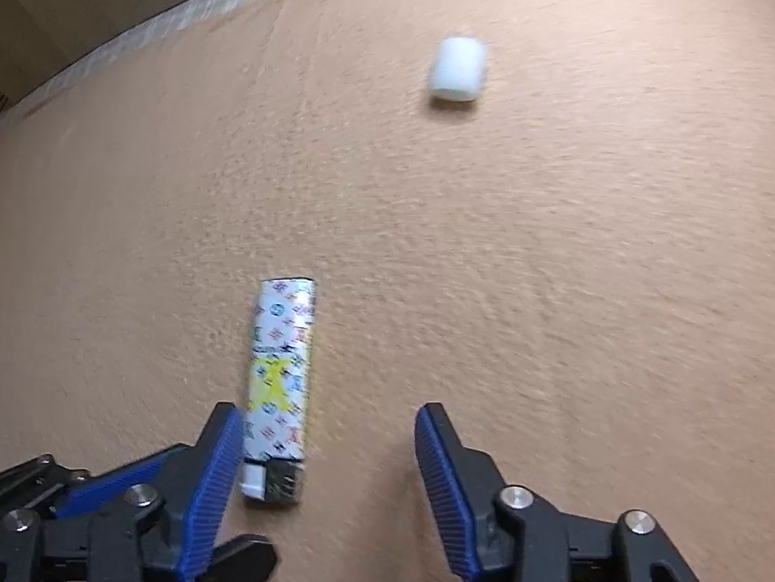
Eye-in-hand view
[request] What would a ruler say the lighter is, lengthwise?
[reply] Approximately 3.3 inches.
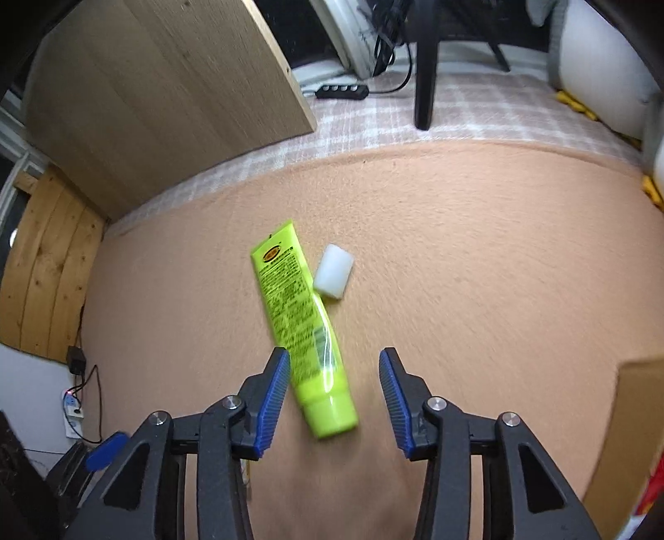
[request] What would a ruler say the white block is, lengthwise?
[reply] Approximately 1.3 inches.
